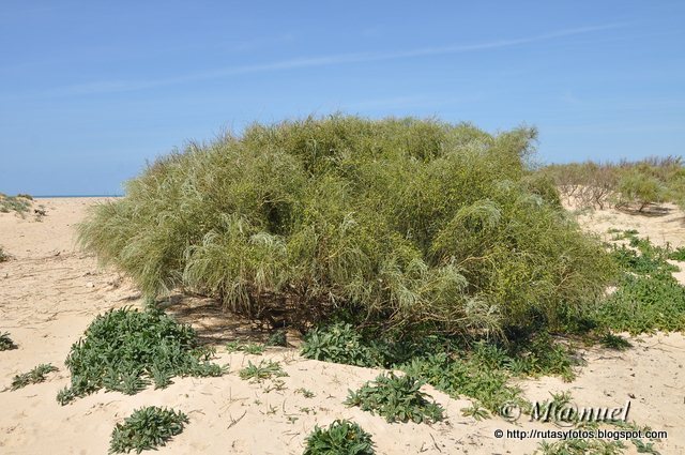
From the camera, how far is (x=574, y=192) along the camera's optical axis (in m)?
22.0

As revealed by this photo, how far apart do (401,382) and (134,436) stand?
224cm

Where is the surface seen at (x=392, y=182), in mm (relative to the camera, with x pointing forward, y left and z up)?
(6562, -568, 513)

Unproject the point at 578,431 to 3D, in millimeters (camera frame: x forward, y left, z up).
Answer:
(5086, -2089, -1809)

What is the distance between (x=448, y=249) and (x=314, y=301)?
164 centimetres

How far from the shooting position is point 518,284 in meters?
6.02

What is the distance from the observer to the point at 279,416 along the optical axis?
4840 mm

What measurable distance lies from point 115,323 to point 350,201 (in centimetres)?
284

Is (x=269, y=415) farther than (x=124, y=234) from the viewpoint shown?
No

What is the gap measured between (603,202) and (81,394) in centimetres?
1990

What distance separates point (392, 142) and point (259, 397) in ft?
15.3

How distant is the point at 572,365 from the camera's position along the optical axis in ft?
21.9

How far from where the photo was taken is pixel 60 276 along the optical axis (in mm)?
11305

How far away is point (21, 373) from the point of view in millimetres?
5980

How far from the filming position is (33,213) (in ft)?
73.6

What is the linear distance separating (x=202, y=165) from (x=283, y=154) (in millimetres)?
1036

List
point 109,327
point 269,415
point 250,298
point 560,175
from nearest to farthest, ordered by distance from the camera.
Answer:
point 269,415, point 109,327, point 250,298, point 560,175

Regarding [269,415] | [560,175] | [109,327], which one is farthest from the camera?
[560,175]

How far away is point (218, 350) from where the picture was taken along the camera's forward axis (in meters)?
6.21

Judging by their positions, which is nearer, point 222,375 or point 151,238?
point 222,375

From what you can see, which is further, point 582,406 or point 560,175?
point 560,175

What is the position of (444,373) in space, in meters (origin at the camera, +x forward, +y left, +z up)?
(5.74, -1.02, -1.45)

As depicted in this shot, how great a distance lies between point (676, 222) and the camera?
17594 mm
